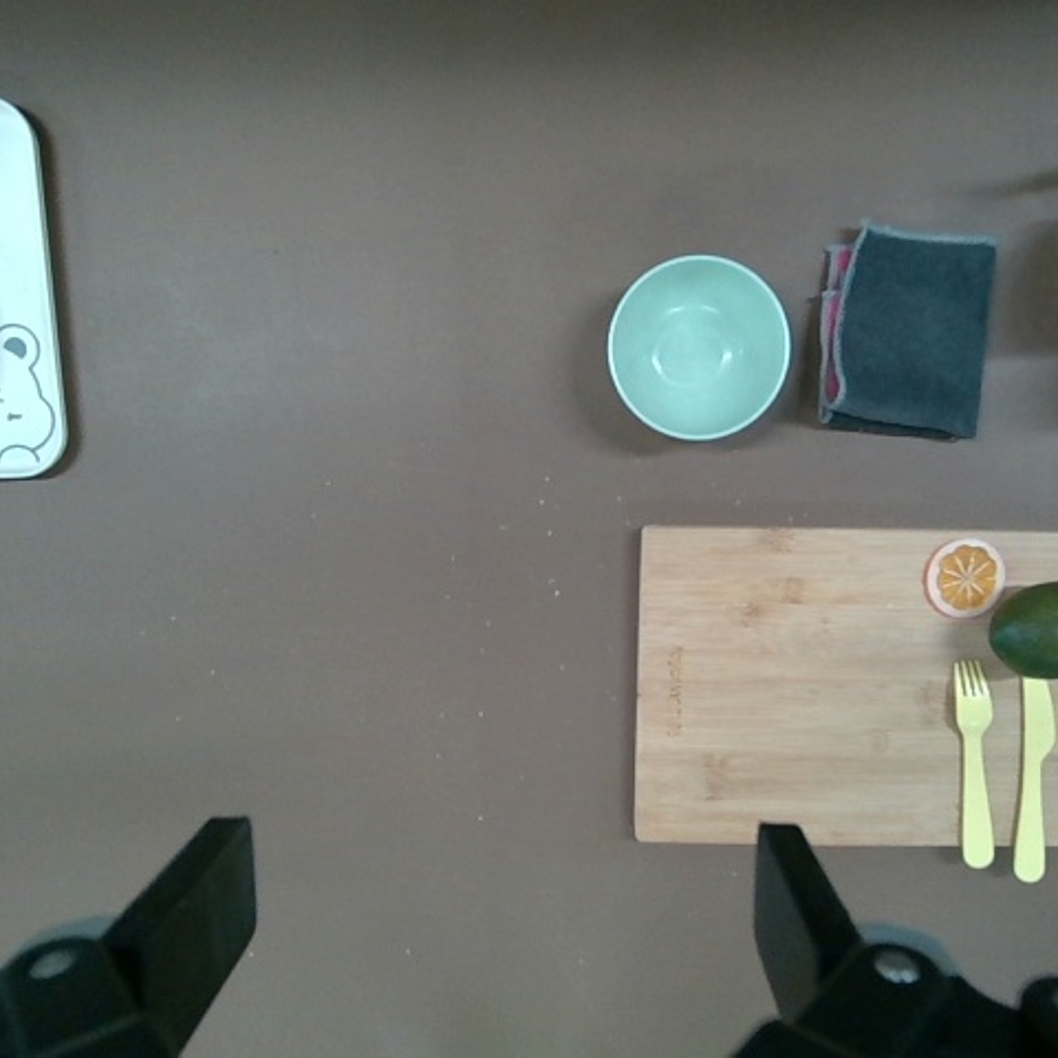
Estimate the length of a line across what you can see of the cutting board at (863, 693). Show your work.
True span ≈ 23.8 cm
Opposite edges: (861, 845), (867, 530)
Apparent span = sqrt((867 - 861)^2 + (845 - 530)^2) = 315 px
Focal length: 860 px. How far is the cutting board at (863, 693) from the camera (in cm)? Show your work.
Depth = focal length * true span / apparent span = 860 * 23.8 / 315 = 65.0 cm
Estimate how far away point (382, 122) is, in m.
0.600
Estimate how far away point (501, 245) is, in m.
0.609
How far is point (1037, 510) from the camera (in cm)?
62.4
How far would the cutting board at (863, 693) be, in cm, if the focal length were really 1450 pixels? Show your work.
Depth = focal length * true span / apparent span = 1450 * 23.8 / 315 = 109.6 cm
